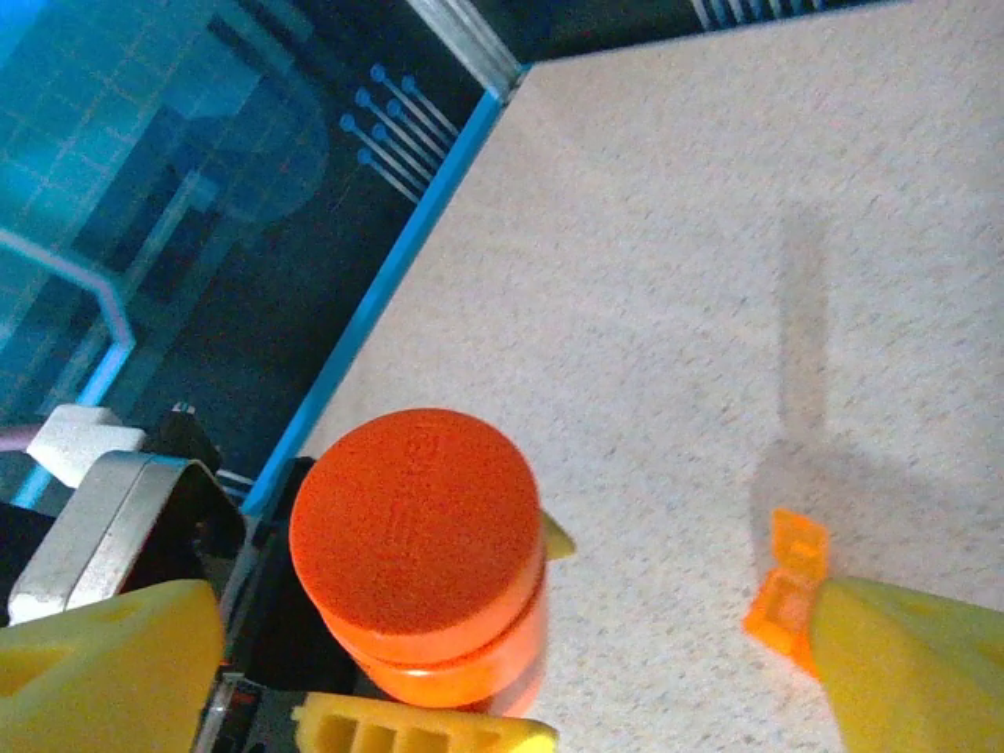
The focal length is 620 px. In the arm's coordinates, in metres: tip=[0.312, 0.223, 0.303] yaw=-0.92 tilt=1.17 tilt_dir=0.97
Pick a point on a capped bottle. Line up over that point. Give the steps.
Capped bottle: at (421, 549)
Where the gripper would land: (889, 741)
Error right in the picture ≈ -0.024 m
Error up in the picture ≈ 0.016 m
Picture right, in the arm's axes = (cos(yaw), sin(yaw)) = (cos(-0.92), sin(-0.92)) = (0.606, -0.796)
Picture up, in the arm's axes = (-sin(yaw), cos(yaw)) = (0.796, 0.606)
Move = error right × picture right + error up × picture up = -0.024 × (0.606, -0.796) + 0.016 × (0.796, 0.606) = (-0.002, 0.029) m
New position = tip + move = (0.312, 0.223) + (-0.002, 0.029) = (0.310, 0.252) m
Length of the move = √((-0.002)² + 0.029²) = 0.029 m
Lined up before moving (within 0.02 m)? 0.029 ≥ 0.02, so no
